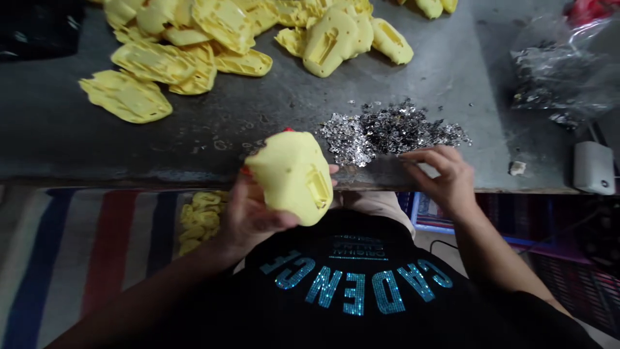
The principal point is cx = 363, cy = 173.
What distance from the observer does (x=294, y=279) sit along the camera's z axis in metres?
0.139

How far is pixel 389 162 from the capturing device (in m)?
0.272

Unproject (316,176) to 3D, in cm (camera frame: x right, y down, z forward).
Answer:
(-4.4, 0.4, 14.6)

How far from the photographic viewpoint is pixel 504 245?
0.236 m

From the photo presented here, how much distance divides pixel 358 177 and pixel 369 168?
28 millimetres

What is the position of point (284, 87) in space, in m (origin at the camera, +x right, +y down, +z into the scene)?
(-0.135, -0.193, 0.267)

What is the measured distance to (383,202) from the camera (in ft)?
1.284

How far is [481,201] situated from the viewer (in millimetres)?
849

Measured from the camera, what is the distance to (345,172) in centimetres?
25.2

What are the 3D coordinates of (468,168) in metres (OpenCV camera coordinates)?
(0.163, -0.009, 0.242)

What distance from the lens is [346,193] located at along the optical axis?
0.398 meters

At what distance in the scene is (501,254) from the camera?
0.739ft

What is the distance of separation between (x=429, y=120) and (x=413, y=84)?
10.9cm

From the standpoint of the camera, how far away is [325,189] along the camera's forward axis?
159 millimetres
